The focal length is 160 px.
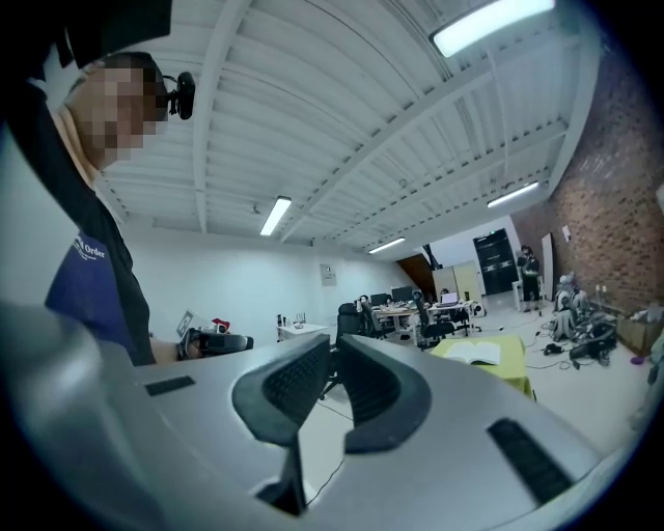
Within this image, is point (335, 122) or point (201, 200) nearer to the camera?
point (335, 122)

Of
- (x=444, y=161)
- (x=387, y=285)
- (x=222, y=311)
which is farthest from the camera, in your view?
(x=387, y=285)

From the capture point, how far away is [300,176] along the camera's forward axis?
212.7cm

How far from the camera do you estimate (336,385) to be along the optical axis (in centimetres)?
188.4

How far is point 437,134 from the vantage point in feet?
4.699

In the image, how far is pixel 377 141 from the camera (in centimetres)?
149.5

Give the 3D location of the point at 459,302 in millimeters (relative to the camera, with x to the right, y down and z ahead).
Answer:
(2473, 826, 2552)

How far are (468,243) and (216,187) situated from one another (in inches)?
407.90

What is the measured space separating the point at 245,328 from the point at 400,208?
398.8 cm

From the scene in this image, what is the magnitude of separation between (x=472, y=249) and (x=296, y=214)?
9032 mm

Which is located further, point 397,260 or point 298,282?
point 397,260

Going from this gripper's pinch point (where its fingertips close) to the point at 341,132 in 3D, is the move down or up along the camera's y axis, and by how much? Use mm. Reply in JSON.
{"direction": "up", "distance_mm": 1513}

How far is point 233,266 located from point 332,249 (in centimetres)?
266.3

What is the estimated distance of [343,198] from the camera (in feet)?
9.085

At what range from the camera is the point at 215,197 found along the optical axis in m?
2.137

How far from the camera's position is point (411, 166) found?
6.667ft

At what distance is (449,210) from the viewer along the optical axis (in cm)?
334.8

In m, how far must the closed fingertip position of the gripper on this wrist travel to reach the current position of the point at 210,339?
0.234

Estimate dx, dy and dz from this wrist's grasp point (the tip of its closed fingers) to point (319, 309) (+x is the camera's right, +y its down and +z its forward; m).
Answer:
(-0.364, 1.186, 3.728)

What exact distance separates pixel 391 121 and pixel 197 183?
2.475 meters

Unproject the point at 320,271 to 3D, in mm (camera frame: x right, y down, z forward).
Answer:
(-363, 283, 4124)

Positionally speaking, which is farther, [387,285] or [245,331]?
[387,285]

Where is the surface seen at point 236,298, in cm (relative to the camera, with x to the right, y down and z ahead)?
(-202.1, 78.0, 288.7)

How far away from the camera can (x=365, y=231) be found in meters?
4.309

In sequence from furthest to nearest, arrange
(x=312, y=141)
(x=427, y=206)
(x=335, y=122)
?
1. (x=427, y=206)
2. (x=312, y=141)
3. (x=335, y=122)

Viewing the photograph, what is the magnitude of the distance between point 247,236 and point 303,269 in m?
1.579

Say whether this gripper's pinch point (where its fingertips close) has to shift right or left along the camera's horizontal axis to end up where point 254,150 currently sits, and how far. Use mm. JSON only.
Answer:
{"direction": "left", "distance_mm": 955}
